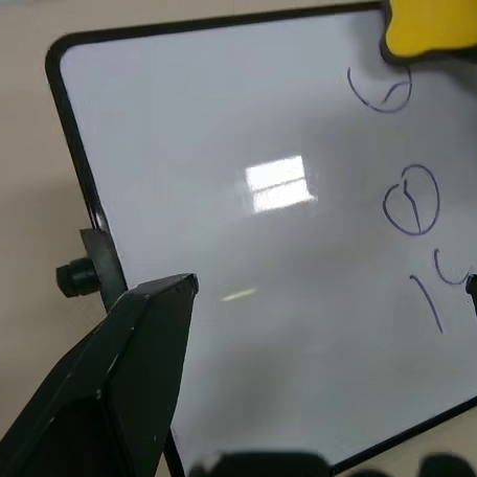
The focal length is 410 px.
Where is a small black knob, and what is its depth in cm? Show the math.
Location: (76, 277)
Edges: (59, 285), (95, 272)
Size in pixels = √((95 - 59)² + (285 - 272)²) = 38 px
True size ≈ 1.3 cm
Distance = focal length × true size / size in pixels = 410 × 1.3 / 38 = 14.0 cm
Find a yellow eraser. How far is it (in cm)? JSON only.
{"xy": [423, 26], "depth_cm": 17.2}
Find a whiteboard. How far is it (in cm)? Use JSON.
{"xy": [327, 185], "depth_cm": 18.1}
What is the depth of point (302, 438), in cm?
17.1
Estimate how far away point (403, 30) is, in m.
0.172
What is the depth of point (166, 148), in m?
0.160
